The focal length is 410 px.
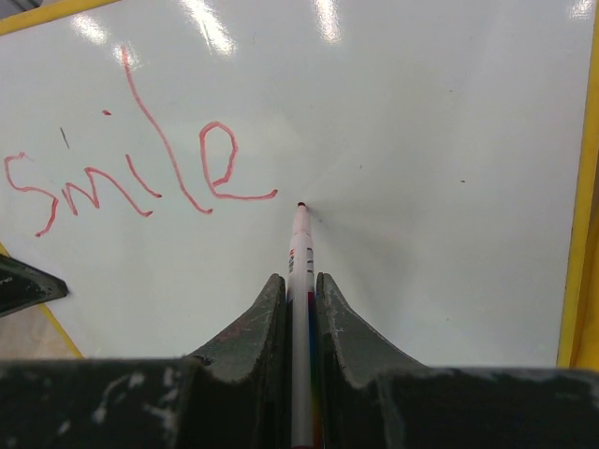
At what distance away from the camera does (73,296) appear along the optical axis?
11.58 inches

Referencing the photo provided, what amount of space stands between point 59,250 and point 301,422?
0.241 meters

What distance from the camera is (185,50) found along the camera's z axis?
17.6 centimetres

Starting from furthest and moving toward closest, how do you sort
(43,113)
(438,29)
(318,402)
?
(43,113) → (438,29) → (318,402)

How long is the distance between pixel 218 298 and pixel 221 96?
5.00 inches

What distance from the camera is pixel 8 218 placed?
0.265 metres

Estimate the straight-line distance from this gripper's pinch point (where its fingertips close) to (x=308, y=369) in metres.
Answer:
0.050

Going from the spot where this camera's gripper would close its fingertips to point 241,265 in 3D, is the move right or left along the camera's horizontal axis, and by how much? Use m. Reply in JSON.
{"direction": "left", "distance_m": 0.035}

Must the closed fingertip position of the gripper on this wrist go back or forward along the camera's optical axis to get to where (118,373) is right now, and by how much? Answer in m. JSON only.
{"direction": "back", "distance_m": 0.115}

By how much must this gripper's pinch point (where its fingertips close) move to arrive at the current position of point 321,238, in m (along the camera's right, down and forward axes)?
(0.009, -0.014, 0.060)

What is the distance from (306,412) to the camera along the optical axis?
9.1cm

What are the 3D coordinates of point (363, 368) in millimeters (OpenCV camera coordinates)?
(11, 25, 71)

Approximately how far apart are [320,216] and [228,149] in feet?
0.181

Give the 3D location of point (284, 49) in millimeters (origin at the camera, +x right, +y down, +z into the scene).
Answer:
(-6, -72, 166)

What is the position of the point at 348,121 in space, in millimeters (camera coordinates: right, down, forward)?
(21, -44, 174)

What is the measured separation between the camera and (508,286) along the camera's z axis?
0.196 m

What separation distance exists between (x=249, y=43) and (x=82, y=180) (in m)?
0.128

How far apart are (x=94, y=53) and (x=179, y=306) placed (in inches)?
6.15

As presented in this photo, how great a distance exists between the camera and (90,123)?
0.208 m

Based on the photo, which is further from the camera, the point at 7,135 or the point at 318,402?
the point at 7,135

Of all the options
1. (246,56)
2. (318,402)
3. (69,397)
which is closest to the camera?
(69,397)

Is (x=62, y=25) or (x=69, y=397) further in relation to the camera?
(x=62, y=25)

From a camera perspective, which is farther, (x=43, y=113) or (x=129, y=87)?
(x=43, y=113)

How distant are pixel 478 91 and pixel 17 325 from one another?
0.504 m

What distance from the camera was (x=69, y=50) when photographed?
0.190m

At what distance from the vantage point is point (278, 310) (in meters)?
0.108

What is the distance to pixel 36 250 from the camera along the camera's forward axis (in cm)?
27.6
